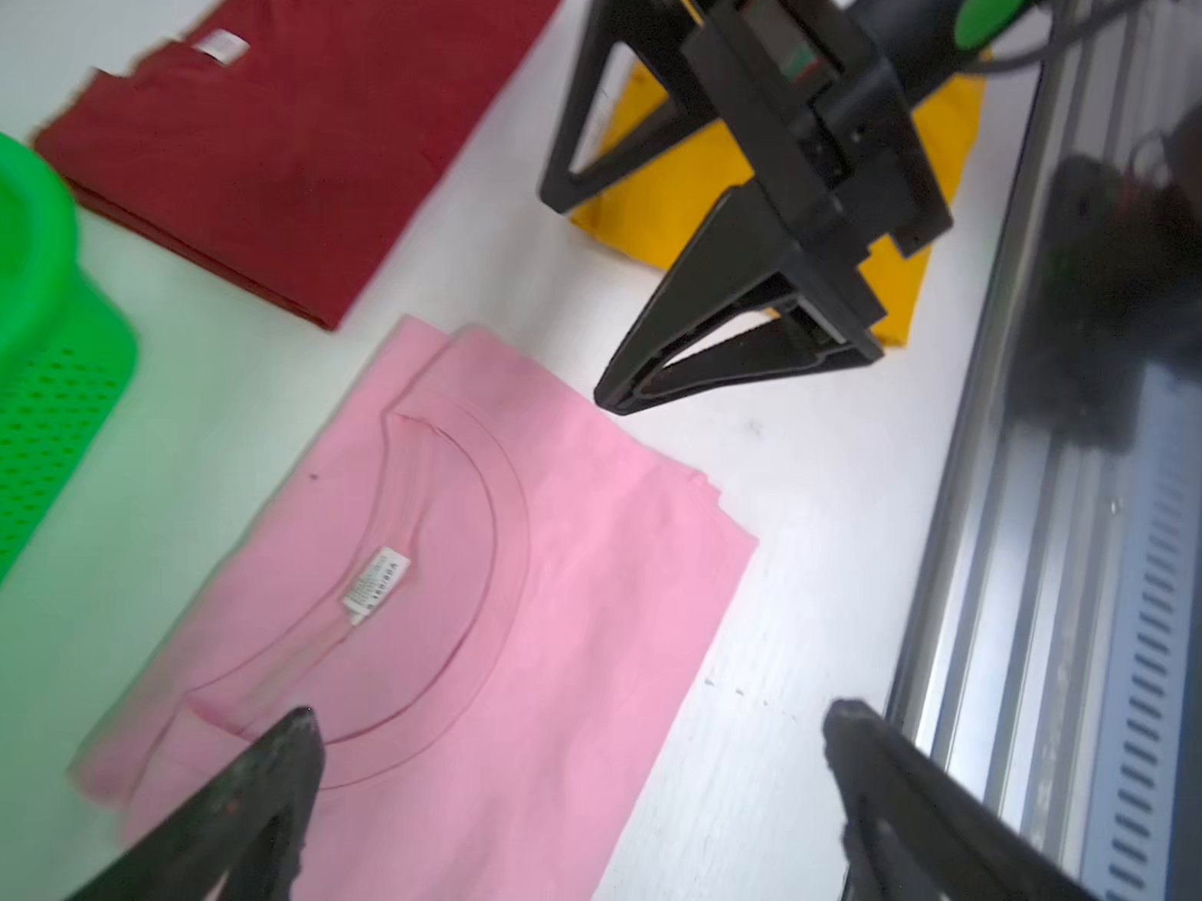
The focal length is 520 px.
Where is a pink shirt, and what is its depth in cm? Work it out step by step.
Location: (491, 580)
Edges: (242, 542), (634, 804)
Span in the image = √((634 − 242)² + (804 − 542)²) = 471 px
Actual span ≈ 23.2 cm
Depth = focal length × actual span / span in the image = 520 × 23.2 / 471 = 25.6 cm
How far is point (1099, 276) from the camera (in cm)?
33.7
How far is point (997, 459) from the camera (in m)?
0.306
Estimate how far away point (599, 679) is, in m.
0.261
